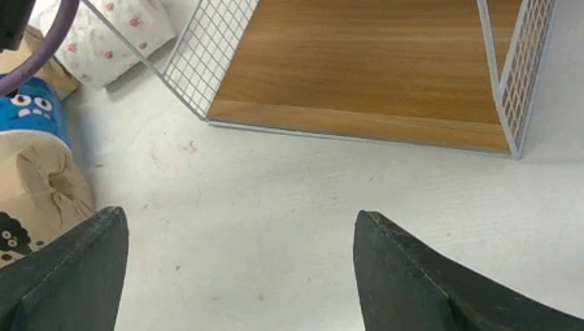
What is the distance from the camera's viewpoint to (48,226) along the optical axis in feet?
1.68

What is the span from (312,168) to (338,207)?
47 millimetres

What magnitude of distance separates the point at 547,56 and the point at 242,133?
27.2 centimetres

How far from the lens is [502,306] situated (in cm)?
8.6

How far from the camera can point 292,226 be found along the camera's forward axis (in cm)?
47.6

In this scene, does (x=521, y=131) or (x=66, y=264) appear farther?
(x=521, y=131)

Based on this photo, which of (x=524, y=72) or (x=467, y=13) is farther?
(x=467, y=13)

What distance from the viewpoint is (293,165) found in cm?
50.5

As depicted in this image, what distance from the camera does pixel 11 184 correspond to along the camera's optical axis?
0.50 metres

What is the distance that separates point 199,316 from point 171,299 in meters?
0.04

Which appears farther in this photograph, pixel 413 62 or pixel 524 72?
pixel 413 62

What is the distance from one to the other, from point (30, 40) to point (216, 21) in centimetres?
22.7

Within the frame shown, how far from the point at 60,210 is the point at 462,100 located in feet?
1.23

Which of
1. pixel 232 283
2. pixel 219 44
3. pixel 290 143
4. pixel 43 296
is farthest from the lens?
pixel 219 44

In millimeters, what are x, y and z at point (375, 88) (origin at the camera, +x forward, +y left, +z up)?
(488, -71, 66)

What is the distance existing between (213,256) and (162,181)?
11.3 cm

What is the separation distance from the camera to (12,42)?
0.29m

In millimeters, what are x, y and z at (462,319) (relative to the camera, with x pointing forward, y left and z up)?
(80, -23, -21)

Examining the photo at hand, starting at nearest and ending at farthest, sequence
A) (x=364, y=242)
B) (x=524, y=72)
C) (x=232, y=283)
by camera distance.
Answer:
(x=364, y=242) → (x=524, y=72) → (x=232, y=283)

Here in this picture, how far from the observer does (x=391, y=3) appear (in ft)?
1.72

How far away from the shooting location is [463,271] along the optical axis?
10.3cm

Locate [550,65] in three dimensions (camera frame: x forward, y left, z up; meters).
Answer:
(0.441, -0.196, 0.077)

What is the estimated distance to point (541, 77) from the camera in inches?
17.30
